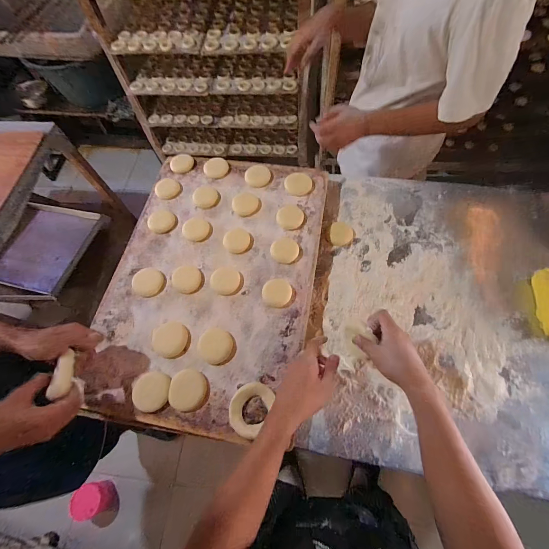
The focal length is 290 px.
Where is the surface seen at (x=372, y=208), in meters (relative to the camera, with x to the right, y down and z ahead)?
(0.242, -0.163, 0.720)

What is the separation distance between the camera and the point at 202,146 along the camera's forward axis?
1.841m

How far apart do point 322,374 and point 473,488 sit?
8.72 inches

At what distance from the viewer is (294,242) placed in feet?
2.124

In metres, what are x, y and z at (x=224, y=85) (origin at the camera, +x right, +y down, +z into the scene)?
(-0.252, -0.945, 1.465)

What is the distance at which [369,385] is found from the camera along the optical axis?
55.1cm

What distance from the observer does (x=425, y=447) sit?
1.323 feet

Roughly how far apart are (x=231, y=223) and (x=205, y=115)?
4.185 feet

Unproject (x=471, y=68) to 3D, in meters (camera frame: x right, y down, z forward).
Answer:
(0.381, -0.397, 0.567)

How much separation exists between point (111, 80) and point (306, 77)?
1036mm

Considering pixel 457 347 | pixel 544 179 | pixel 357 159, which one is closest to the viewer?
pixel 457 347

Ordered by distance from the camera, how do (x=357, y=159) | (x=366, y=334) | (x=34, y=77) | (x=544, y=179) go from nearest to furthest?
(x=366, y=334) → (x=357, y=159) → (x=544, y=179) → (x=34, y=77)

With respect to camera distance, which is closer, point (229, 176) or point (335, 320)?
point (335, 320)

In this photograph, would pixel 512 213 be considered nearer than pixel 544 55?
Yes

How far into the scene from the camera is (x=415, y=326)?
592 millimetres

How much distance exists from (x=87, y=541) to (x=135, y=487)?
0.247 m

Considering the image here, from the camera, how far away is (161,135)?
1.892m

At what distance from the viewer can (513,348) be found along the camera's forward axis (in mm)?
561

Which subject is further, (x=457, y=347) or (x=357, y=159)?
(x=357, y=159)

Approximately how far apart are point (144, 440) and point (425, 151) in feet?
5.304

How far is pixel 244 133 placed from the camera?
6.020ft

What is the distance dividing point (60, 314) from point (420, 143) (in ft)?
5.778

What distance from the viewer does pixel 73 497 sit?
1.236 meters
